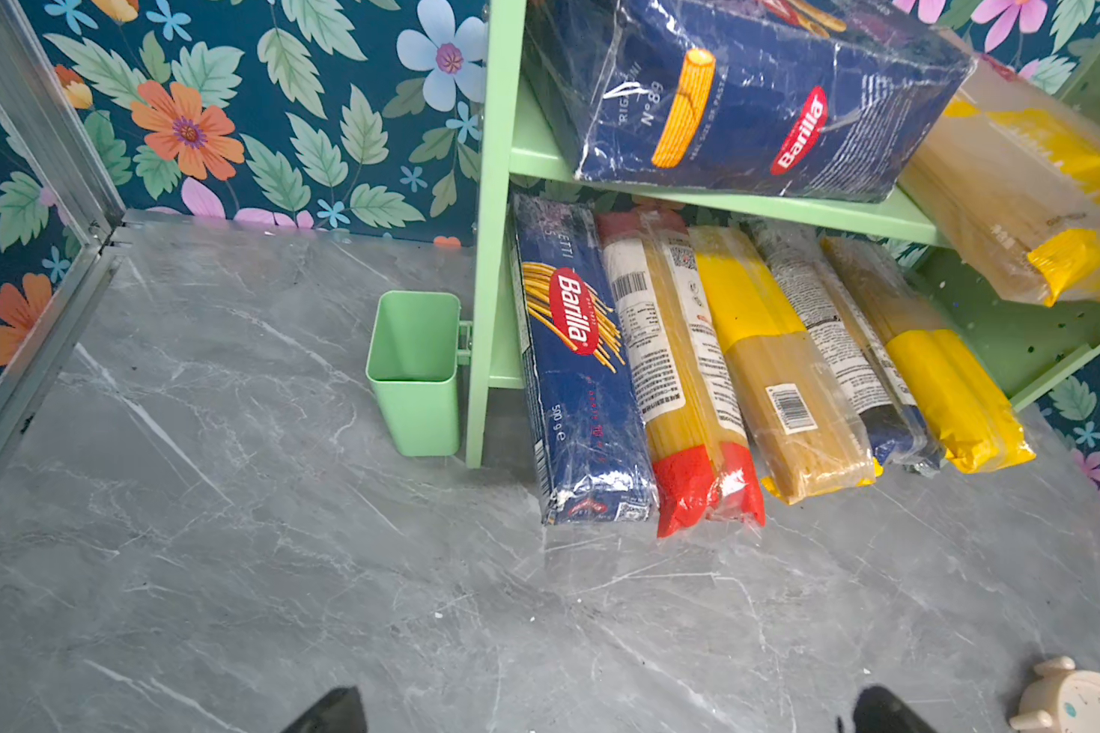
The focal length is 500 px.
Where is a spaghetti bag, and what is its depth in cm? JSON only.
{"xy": [588, 433], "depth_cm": 29.1}
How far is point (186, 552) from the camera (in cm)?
35.8
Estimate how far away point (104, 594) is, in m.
0.33
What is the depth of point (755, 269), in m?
0.45
